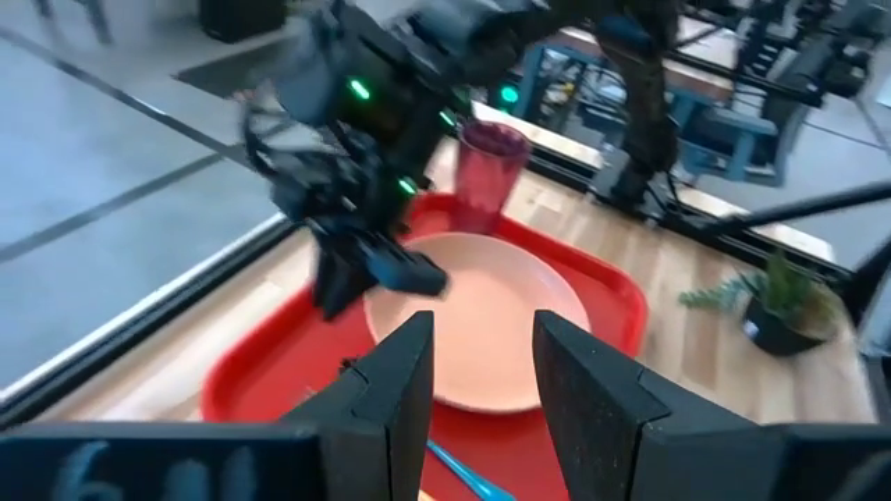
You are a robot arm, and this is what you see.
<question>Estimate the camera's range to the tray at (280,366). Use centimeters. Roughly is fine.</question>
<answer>around 44 centimeters</answer>
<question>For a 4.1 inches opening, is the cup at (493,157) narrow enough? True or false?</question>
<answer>true</answer>
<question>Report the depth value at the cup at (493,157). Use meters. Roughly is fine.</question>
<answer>around 0.51 meters</answer>
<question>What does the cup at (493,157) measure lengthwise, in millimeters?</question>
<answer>around 140 millimeters</answer>
